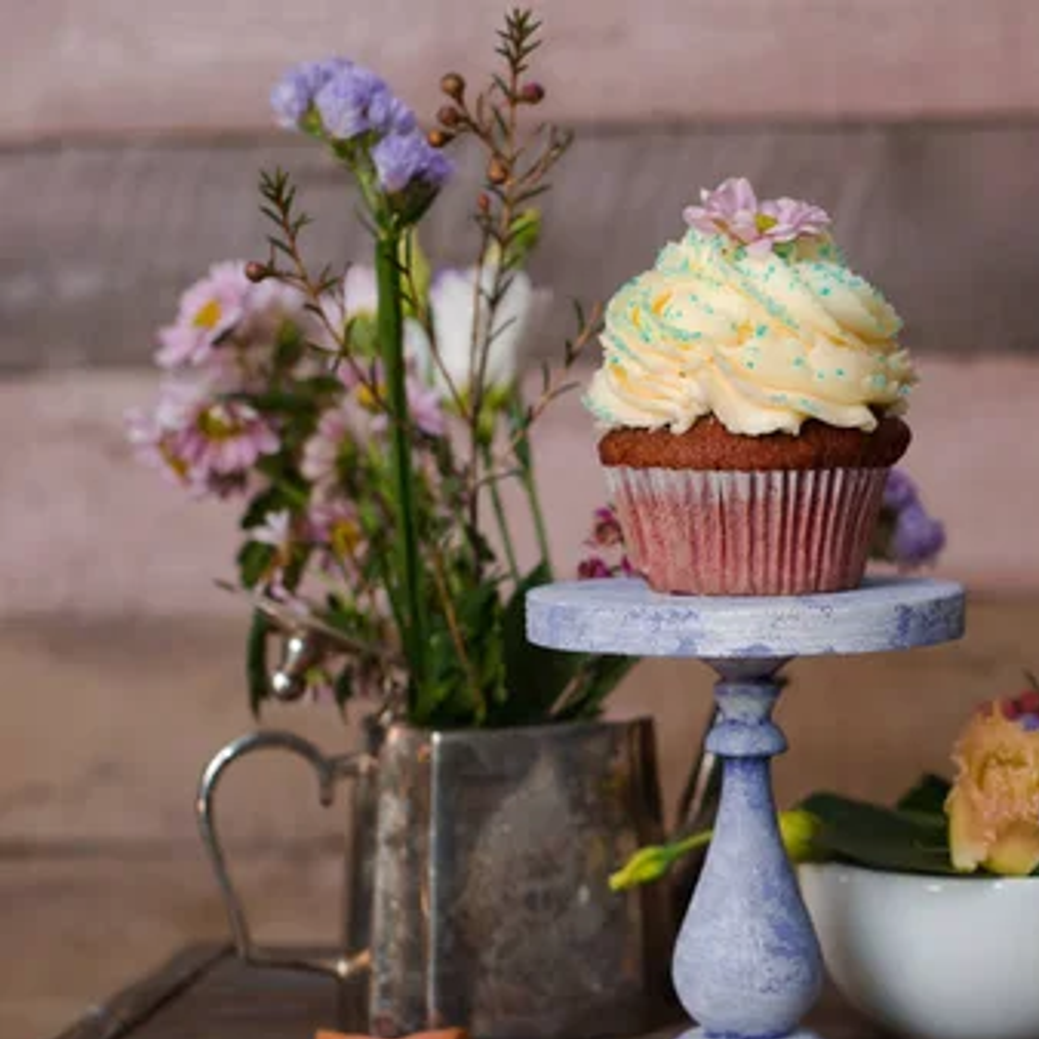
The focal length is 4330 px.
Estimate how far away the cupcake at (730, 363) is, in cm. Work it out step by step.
Edges: (742, 177), (742, 597)
Actual size ≈ 9.9 cm
Apparent size = 597 - 177 = 420 px
Depth = focal length * actual size / apparent size = 4330 * 9.9 / 420 = 102.1 cm
